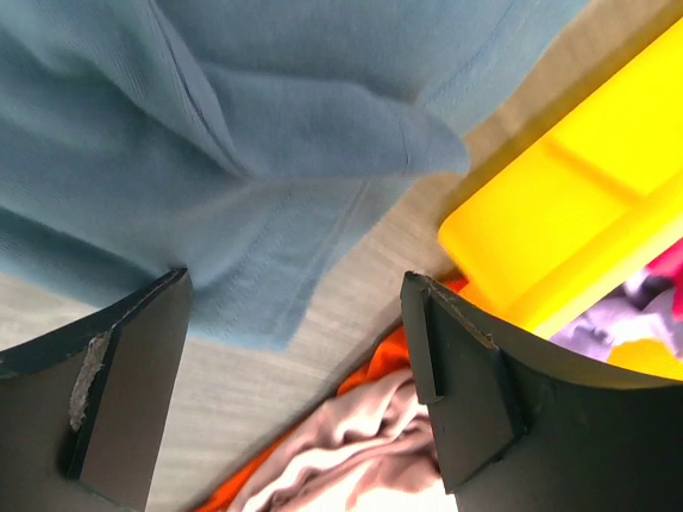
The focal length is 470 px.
Prompt: How much more must the gripper move forward for its fingers to be level with the yellow bin at (583, 208)?
Response: 1.4 cm

Prompt: how much to nudge the hand left or right for the yellow bin at (583, 208)
Response: 8.9 cm right

